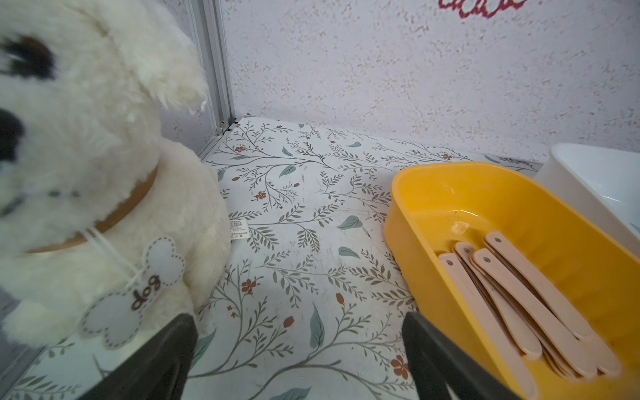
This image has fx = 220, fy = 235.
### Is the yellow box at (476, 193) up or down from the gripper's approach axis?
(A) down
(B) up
(A) down

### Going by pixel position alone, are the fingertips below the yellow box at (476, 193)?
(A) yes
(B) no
(A) yes

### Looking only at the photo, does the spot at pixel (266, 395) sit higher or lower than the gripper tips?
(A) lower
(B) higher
(A) lower

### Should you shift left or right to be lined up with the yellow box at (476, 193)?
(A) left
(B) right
(B) right

